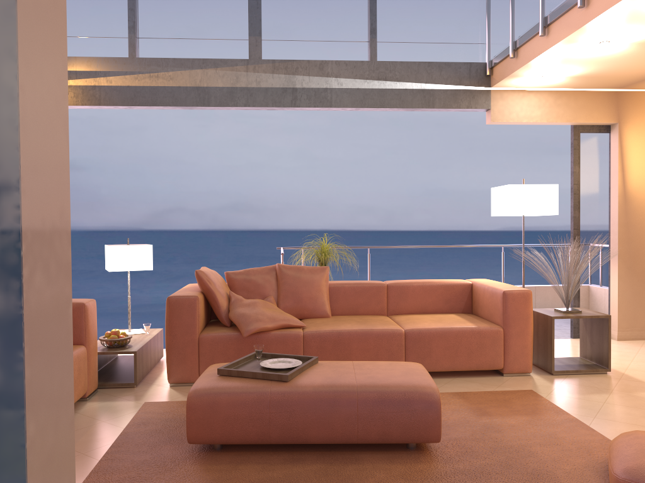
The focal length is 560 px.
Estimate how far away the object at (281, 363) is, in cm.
317.9
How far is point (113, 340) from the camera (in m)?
4.149
